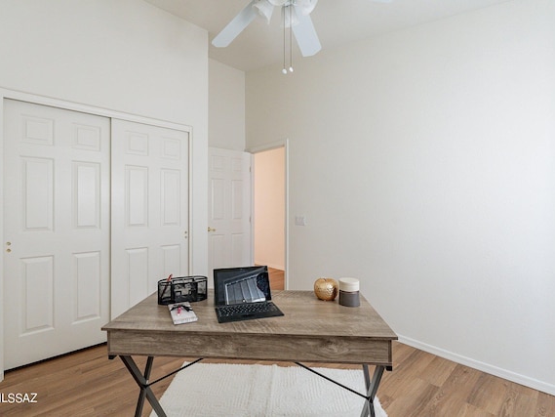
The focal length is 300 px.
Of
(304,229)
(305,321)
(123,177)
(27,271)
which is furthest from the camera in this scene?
(304,229)

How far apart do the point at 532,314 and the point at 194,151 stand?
313cm

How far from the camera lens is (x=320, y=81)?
3.37 m

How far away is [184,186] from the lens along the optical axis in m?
3.00

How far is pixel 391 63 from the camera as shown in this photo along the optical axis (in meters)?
2.86

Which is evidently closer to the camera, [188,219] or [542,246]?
[542,246]

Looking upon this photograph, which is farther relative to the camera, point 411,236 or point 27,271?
point 411,236

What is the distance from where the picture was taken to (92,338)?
244cm

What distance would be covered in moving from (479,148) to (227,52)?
2.82 m

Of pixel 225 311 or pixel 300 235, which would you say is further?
pixel 300 235

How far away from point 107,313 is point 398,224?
2750mm

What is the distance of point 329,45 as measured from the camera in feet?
10.5

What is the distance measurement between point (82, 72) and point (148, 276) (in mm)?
1820

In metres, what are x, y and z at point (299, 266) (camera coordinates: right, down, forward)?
(0.27, 0.70, 3.63)

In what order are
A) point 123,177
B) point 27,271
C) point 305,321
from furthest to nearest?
point 123,177, point 27,271, point 305,321

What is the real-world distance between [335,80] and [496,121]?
5.14ft

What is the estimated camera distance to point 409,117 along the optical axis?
9.06ft

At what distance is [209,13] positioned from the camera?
109 inches

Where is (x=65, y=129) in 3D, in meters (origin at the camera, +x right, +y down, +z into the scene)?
(-1.67, -0.62, 2.26)

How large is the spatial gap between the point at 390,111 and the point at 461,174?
2.80 feet

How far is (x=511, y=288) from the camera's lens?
230cm

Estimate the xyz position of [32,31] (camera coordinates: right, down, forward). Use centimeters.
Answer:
(-178, -128, 207)

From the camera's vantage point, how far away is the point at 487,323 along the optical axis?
7.84 feet
